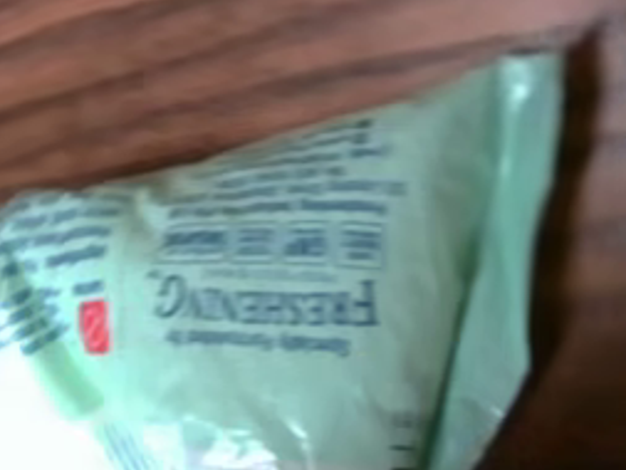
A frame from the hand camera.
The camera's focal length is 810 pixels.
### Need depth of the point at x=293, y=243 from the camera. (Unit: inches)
3.2

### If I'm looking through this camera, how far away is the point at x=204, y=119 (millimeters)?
109

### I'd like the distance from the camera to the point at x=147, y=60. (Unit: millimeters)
111

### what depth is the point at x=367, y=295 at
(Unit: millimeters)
78

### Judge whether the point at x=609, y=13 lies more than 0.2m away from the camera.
No.

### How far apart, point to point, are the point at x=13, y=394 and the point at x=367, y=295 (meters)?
0.051

